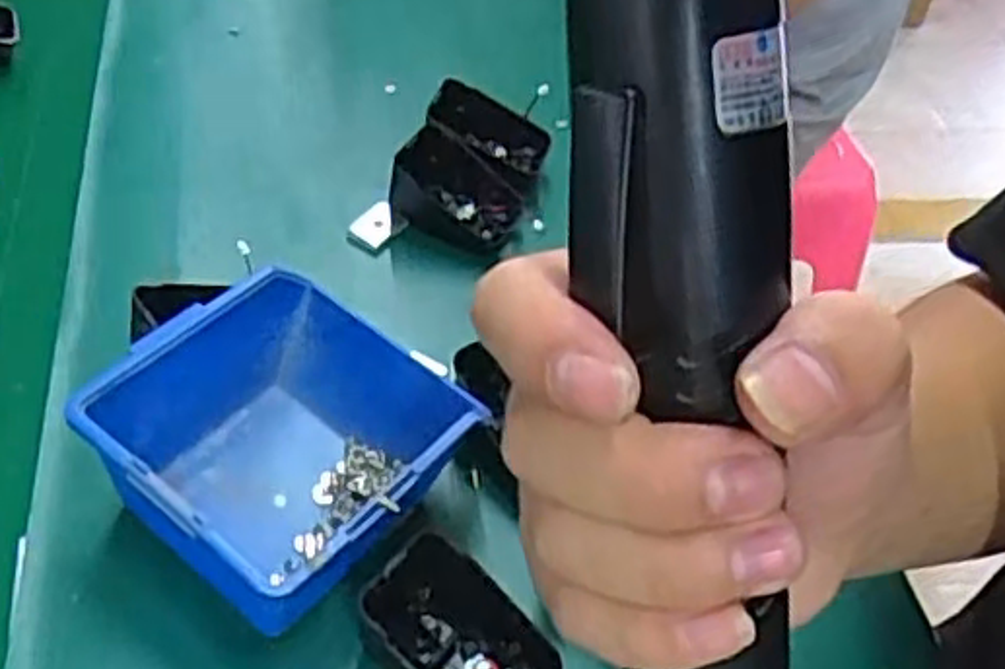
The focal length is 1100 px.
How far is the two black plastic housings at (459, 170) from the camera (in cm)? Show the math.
Endpoints: (499, 102), (425, 236)
Real size ≈ 8.3 cm
Size in the image = √((499 − 425)² + (236 − 102)²) = 153 px
Distance = focal length × real size / size in the image = 1100 × 8.3 / 153 = 59.7 cm
